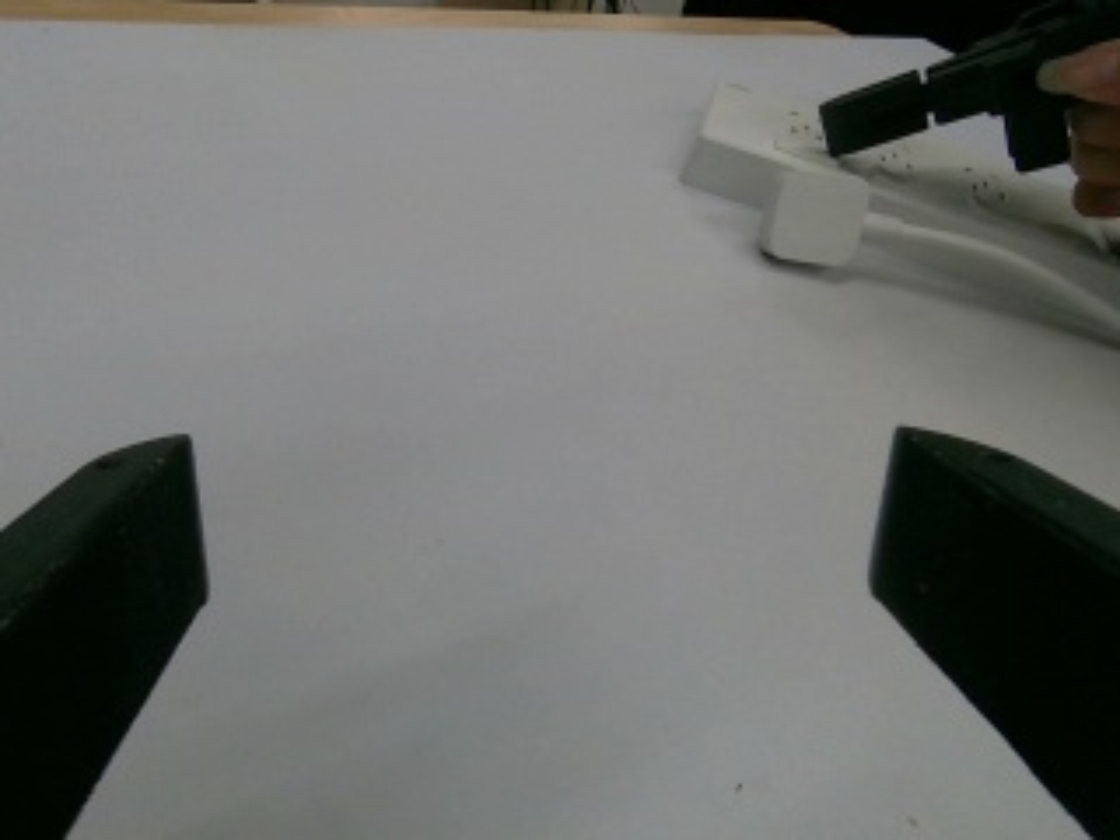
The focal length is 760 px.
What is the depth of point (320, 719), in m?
0.151
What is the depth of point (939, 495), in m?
0.086
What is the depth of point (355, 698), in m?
0.156
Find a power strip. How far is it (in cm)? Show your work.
Position in the image: (950, 190)
Endpoints: (703, 130), (1119, 254)
Apparent size = √((1119 - 703)² + (254 - 130)²) = 434 px
Real size ≈ 18.7 cm
Distance = focal length · real size / apparent size = 760 · 18.7 / 434 = 32.7 cm
